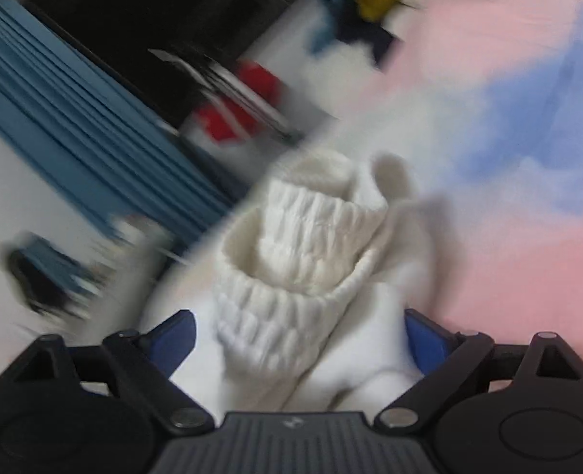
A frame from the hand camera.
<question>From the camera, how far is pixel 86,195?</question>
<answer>206.5 centimeters</answer>
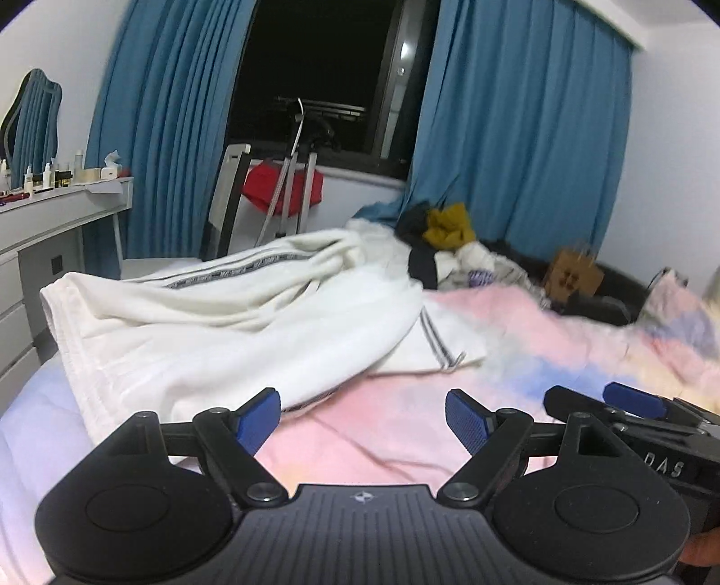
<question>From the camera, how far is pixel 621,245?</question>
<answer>173.9 centimeters</answer>
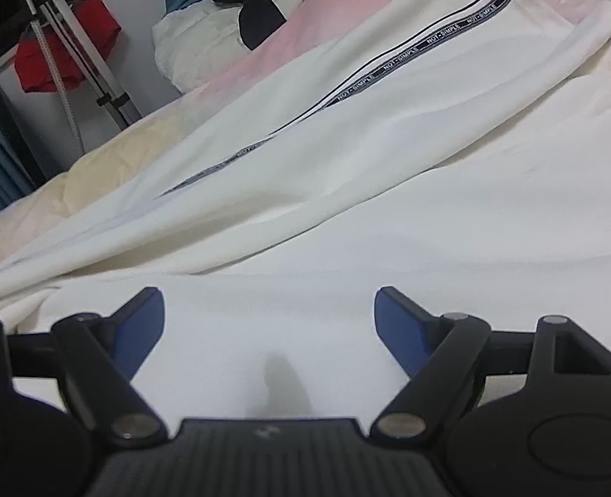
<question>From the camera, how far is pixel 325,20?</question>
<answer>49.7 centimeters</answer>
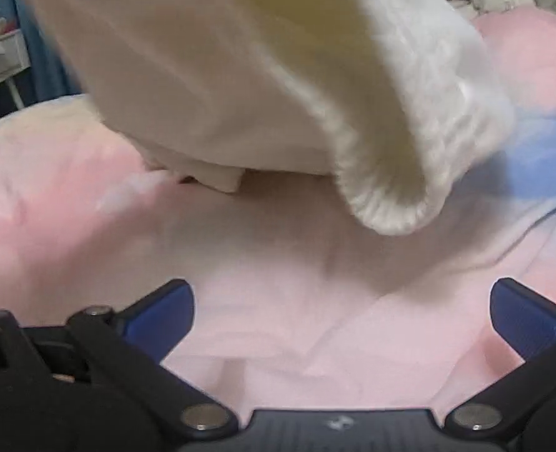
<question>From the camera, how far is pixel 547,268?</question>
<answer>21.0 centimeters</answer>
